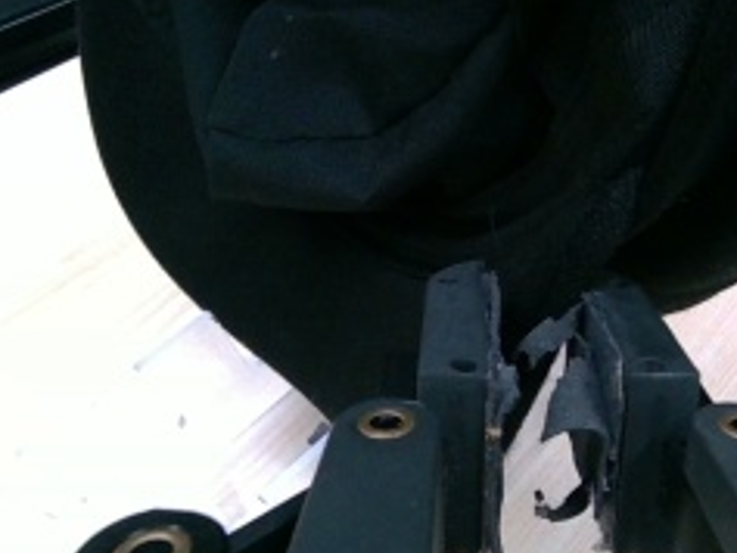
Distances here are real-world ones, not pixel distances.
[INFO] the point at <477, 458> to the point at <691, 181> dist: 1.7 inches
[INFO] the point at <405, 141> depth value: 5.2 inches
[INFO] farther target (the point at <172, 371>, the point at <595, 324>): the point at <172, 371>
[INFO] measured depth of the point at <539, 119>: 5.2 inches
